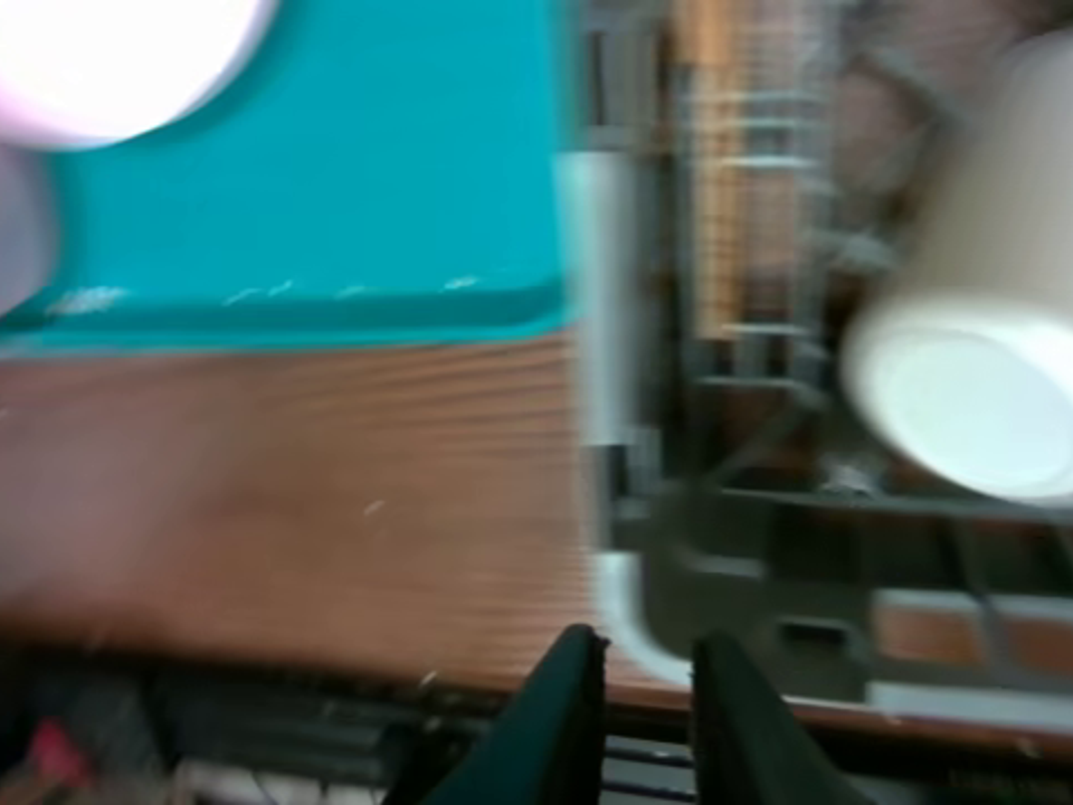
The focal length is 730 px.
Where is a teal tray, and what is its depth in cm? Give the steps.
Position in the image: (329, 215)
Edge pixels: (265, 43), (270, 348)
Apparent size = √((270 − 265)² + (348 − 43)²) = 305 px
Physical size ≈ 11.0 cm
Depth = focal length × physical size / apparent size = 730 × 11.0 / 305 = 26.3 cm
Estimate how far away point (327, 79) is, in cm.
25.5
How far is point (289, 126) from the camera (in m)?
0.265
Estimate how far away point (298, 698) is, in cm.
36.0
